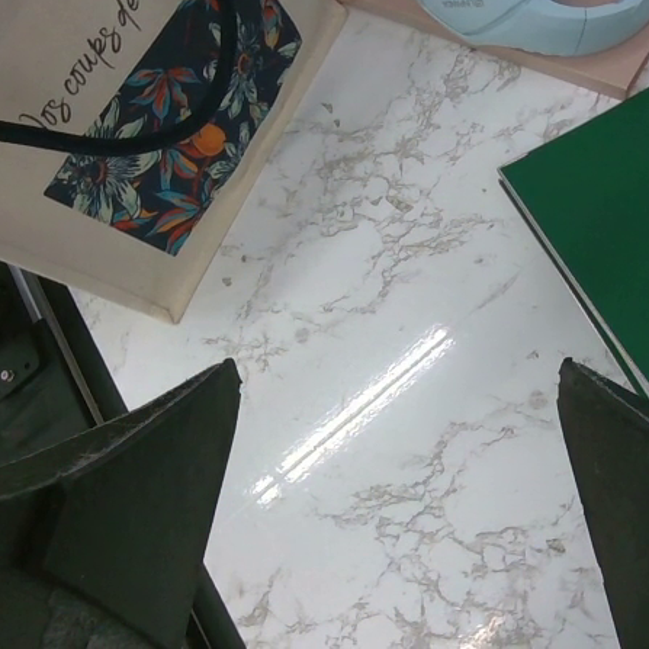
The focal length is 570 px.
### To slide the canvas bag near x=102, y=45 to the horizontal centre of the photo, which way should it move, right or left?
Right

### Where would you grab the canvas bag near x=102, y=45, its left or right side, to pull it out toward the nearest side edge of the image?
Left

